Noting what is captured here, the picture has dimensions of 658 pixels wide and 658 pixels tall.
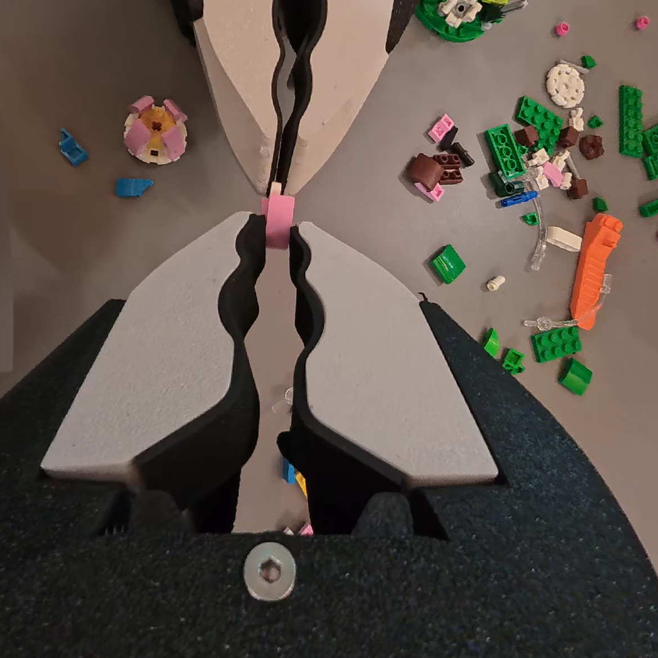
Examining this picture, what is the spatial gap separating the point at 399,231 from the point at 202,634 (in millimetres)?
223

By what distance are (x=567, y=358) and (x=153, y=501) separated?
0.287 metres

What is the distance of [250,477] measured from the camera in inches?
8.70

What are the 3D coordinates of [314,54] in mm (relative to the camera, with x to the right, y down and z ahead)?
(-5, -84, 127)

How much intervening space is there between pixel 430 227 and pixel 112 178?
17.0 centimetres

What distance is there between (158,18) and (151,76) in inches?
1.20

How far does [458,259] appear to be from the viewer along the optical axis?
0.850ft

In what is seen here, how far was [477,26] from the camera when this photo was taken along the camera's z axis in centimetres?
25.9

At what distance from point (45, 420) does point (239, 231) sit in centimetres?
6.3

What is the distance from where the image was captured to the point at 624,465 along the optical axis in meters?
0.315

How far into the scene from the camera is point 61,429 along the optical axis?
0.218 ft

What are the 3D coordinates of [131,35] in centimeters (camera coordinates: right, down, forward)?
(-9.5, -14.1, 18.7)

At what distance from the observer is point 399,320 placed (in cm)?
9.3

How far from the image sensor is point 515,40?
27.8 cm

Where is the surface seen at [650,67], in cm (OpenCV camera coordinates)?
(22.5, -18.9, 32.5)

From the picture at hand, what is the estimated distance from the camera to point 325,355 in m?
0.084

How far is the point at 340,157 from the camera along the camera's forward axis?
233 mm
